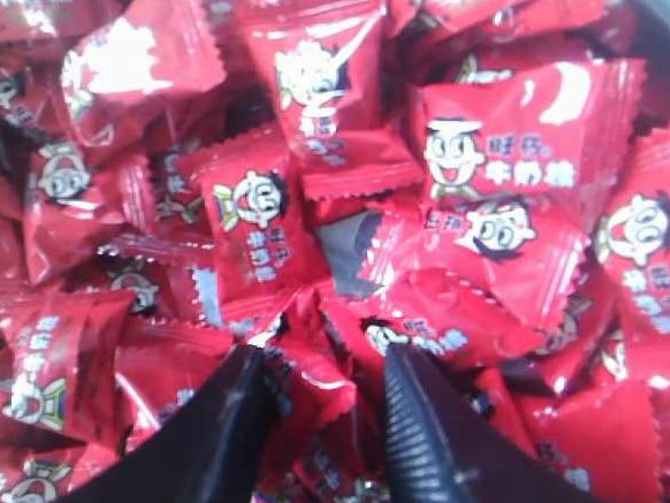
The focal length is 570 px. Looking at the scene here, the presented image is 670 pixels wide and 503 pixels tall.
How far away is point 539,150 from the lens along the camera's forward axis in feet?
0.316

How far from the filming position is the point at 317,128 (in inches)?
4.19

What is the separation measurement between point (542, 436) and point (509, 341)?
0.82 inches

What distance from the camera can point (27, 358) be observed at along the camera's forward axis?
0.398 feet

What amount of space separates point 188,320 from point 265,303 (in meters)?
0.023

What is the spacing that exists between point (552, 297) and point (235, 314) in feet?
0.227

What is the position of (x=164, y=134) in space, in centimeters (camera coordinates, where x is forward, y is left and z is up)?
(12.2, 3.7, 2.5)

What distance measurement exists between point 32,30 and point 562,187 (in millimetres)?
102

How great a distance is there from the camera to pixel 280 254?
0.128m

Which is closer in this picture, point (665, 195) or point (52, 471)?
point (665, 195)

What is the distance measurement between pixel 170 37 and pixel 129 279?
2.35 inches

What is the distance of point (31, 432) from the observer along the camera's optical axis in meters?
0.139

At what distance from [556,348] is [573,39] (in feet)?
0.190

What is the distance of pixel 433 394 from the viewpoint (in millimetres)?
94

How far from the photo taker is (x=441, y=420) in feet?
0.283

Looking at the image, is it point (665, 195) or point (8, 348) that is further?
point (8, 348)

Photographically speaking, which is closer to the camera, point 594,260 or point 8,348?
point 594,260

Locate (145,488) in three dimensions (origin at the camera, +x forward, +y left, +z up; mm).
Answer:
(68, 22, -28)

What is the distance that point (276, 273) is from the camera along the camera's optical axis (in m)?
0.130

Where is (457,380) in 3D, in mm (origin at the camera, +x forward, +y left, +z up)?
(112, -24, -25)

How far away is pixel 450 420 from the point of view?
0.087 metres
